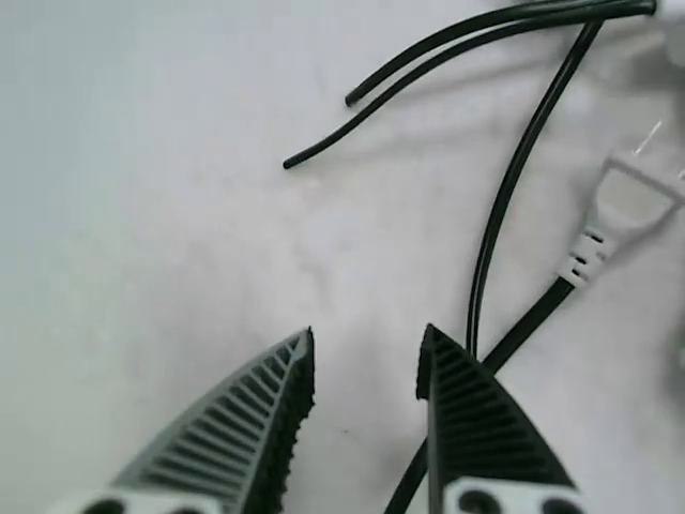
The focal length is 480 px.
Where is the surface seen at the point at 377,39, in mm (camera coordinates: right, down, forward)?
(13, -90, 200)

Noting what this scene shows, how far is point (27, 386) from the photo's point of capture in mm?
238

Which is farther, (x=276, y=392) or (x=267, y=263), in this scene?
(x=267, y=263)

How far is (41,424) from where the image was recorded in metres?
0.227

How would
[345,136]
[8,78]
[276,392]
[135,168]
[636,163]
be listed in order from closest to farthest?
1. [276,392]
2. [636,163]
3. [345,136]
4. [135,168]
5. [8,78]

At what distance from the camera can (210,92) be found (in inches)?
9.27

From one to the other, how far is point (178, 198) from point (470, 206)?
5.36 inches

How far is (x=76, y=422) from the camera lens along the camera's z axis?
0.721 feet

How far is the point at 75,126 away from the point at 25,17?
122 millimetres

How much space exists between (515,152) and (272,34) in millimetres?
130

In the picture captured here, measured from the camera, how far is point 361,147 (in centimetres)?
19.2

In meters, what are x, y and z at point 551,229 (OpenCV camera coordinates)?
(0.066, -0.009, 0.154)

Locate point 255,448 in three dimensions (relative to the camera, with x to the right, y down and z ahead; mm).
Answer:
(-17, 35, 89)

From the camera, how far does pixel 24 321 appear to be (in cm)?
25.3

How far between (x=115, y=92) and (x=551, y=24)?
0.224m

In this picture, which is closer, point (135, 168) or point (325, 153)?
point (325, 153)

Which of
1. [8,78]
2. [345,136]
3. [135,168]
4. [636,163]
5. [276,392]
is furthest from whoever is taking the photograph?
[8,78]

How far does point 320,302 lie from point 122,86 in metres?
0.180

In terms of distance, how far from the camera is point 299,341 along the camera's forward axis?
123mm

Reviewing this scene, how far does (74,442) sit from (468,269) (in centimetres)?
19.0

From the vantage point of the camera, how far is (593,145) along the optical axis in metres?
0.155

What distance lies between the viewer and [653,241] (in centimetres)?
14.1
